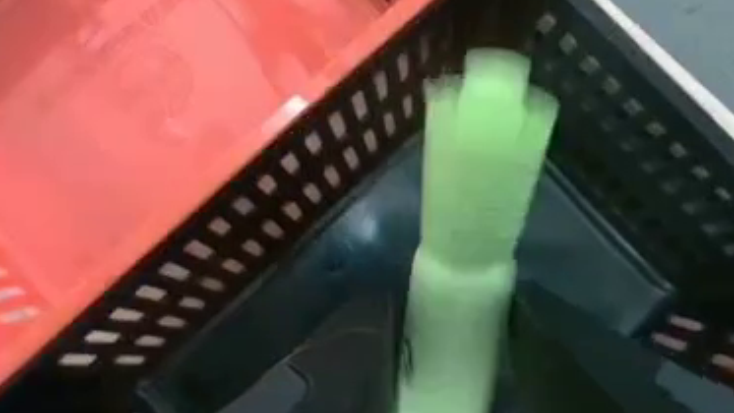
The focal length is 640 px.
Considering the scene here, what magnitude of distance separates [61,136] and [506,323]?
0.458 ft

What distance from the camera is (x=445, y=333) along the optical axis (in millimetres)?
104

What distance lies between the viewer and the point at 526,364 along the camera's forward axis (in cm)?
9.3

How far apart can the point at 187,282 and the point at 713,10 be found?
1.121 metres

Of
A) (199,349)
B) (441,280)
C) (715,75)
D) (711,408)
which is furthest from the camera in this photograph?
(715,75)

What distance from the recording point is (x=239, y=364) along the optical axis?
0.176 metres

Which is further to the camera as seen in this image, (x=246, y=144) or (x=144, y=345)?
(x=144, y=345)

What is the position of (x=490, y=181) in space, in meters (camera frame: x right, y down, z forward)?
(0.019, -0.004, 0.098)

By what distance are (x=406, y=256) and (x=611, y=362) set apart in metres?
0.108

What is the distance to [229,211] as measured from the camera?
13.7cm

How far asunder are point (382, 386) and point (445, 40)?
95 mm

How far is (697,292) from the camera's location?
0.167 meters

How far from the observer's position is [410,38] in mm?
137

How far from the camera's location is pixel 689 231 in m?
0.157

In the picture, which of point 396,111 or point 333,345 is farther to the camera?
point 396,111

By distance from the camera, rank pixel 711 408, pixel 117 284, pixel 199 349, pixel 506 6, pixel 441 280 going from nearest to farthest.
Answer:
pixel 711 408
pixel 441 280
pixel 117 284
pixel 506 6
pixel 199 349

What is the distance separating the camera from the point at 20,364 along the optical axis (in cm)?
12.1

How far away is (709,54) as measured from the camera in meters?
1.013

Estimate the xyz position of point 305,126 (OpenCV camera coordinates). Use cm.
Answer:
(-1.3, -1.7, 13.4)

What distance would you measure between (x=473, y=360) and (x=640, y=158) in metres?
0.079

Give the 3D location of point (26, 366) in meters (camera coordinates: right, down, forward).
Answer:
(-0.064, 0.030, 0.123)

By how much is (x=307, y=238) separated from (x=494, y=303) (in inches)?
3.34

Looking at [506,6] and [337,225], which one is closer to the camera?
[506,6]
